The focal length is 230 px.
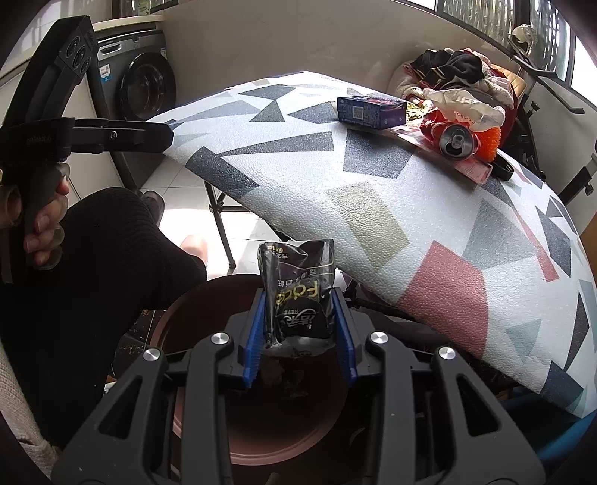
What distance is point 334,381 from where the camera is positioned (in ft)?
0.806

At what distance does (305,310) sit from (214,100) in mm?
487

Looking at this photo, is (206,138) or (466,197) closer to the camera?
(466,197)

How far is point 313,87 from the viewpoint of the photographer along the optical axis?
0.489m

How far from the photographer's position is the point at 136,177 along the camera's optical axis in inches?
37.28

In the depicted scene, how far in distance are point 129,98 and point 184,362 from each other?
4.252 ft

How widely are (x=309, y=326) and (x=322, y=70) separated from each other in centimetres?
136.0

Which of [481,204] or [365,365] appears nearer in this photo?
[365,365]

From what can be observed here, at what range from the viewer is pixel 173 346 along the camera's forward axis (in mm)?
264

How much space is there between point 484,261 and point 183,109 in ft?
1.809

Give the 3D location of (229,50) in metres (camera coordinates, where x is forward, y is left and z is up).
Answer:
(0.936, 0.396, 1.072)

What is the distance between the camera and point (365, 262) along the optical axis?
16.1 cm

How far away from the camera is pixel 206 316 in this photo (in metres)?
0.320

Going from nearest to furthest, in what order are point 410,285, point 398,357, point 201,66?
point 398,357 < point 410,285 < point 201,66

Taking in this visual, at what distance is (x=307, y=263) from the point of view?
0.395 ft

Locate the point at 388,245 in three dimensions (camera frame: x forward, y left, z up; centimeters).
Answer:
(16.6, -6.9, -0.5)

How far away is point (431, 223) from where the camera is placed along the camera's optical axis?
0.602ft
